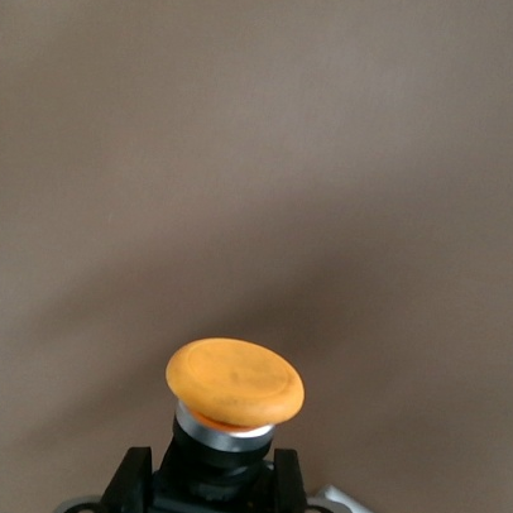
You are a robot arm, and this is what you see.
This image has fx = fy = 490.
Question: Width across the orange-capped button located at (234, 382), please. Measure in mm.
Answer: approx. 38 millimeters

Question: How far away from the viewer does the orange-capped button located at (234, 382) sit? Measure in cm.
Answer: approx. 13.4 centimeters

